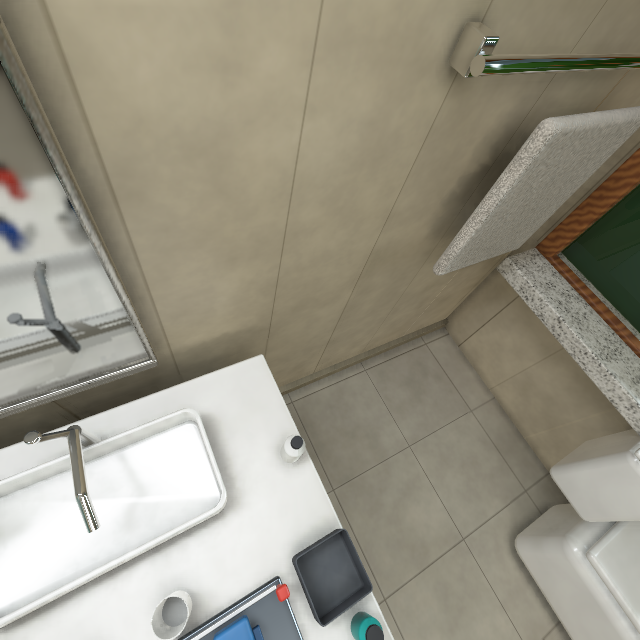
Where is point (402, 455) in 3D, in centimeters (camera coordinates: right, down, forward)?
(41.2, 67.6, 174.7)

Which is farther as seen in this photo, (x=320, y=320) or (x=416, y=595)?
(x=416, y=595)

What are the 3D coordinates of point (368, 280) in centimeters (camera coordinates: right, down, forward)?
(16.4, -13.3, 118.0)

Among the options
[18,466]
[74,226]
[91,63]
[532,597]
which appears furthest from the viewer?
[532,597]

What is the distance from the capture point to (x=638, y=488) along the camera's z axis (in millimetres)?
1132

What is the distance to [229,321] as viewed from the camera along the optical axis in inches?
38.49

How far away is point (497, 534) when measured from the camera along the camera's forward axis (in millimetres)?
1646

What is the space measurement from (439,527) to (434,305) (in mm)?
1051

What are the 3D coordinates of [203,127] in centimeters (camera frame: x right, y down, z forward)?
(-16.5, -27.2, 49.5)

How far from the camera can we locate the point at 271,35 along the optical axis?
0.439 m

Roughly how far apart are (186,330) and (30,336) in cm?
33.2

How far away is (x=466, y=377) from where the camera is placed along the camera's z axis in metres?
2.057

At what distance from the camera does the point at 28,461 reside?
30.99 inches

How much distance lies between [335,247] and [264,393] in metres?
0.444

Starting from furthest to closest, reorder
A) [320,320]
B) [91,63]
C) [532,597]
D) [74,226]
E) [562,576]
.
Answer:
[532,597] > [562,576] > [320,320] > [74,226] > [91,63]

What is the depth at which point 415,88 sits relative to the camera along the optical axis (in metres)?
0.610

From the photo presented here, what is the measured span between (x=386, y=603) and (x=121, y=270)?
1.602m

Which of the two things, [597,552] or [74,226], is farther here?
[597,552]

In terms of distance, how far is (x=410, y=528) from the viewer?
1.585 metres

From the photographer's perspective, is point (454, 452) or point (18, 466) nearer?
point (18, 466)

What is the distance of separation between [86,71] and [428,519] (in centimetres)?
187.9

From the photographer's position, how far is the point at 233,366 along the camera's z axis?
99.6 centimetres

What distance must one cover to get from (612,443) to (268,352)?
132.5cm
